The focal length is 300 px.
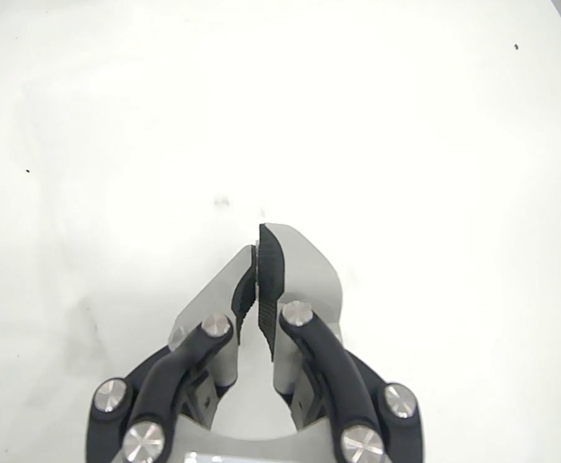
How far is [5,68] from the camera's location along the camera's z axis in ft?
0.458

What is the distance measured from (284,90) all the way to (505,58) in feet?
0.563

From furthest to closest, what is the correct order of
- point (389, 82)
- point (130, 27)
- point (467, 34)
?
1. point (467, 34)
2. point (389, 82)
3. point (130, 27)

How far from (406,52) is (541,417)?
0.232m

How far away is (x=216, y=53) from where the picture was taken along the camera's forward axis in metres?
0.171

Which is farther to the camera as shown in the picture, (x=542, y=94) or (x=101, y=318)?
(x=542, y=94)

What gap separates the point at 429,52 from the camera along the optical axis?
0.208 metres

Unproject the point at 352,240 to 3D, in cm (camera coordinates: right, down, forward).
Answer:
(3.7, 0.5, 16.4)

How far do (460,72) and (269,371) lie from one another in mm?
224

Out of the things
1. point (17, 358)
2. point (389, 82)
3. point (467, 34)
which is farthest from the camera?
point (467, 34)

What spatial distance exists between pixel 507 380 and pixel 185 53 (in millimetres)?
257

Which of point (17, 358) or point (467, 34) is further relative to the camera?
point (467, 34)

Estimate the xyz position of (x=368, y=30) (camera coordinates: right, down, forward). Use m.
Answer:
(0.056, -0.128, 0.200)

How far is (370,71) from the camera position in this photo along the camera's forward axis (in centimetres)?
19.3

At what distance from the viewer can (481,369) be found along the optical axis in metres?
0.166

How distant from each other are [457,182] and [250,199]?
125 mm

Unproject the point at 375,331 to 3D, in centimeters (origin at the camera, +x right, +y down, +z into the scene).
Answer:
(4.8, 5.1, 15.5)

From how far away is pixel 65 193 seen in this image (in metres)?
0.133

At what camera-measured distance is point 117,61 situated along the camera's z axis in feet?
0.510

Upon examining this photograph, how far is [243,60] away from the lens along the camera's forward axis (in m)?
0.173

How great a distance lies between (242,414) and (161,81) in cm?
17.8

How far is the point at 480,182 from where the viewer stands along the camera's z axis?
193mm
